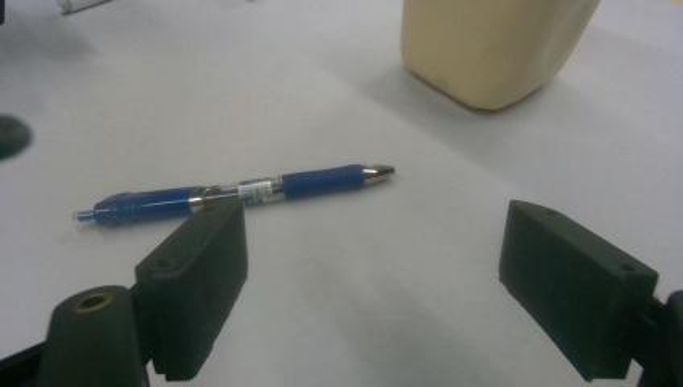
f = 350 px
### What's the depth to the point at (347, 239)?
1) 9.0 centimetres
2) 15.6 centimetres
2

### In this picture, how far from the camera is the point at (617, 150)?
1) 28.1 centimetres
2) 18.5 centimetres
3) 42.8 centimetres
2

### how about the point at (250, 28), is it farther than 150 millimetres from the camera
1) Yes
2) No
1

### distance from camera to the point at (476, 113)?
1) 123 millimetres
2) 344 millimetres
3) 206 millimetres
3

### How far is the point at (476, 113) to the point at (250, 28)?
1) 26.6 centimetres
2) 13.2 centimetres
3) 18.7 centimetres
3

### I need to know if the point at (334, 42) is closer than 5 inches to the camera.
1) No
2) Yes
1

